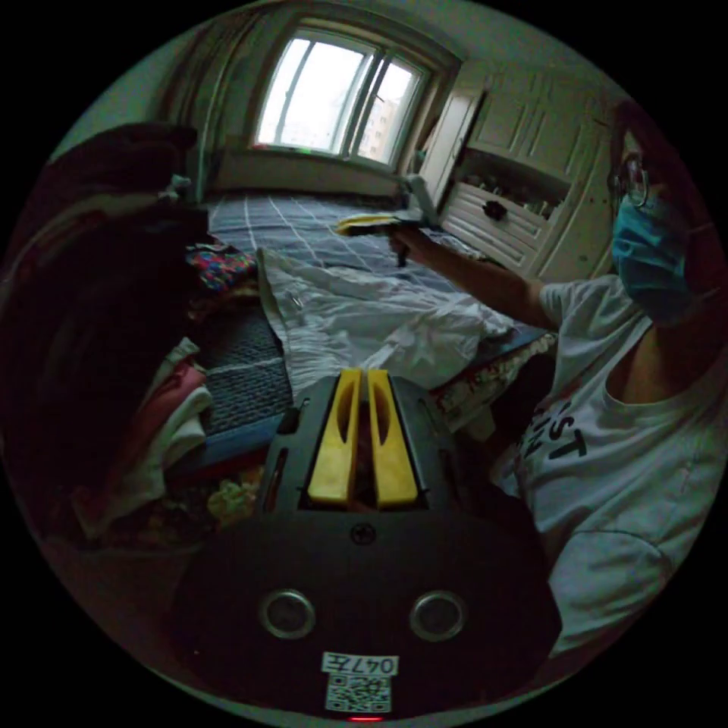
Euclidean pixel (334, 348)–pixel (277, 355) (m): 0.104
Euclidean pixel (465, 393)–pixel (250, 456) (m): 0.440
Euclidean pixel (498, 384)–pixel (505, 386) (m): 0.047
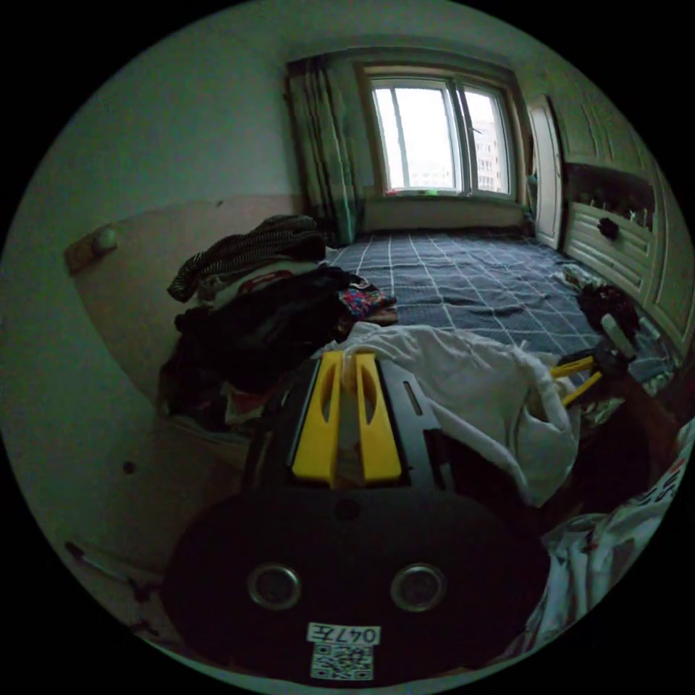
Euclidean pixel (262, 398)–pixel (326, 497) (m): 0.394
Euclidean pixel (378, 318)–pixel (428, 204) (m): 1.941
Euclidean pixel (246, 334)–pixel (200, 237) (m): 0.752
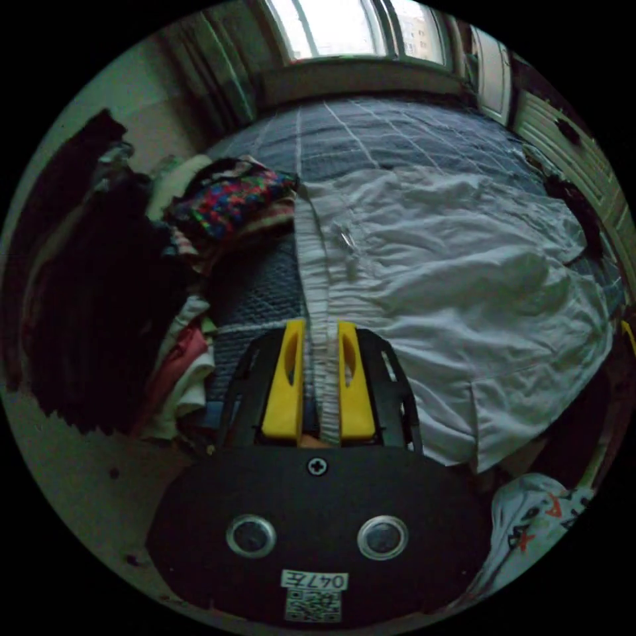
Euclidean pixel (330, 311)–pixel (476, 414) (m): 0.235
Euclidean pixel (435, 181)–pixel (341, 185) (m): 0.213
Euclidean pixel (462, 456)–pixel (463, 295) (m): 0.216
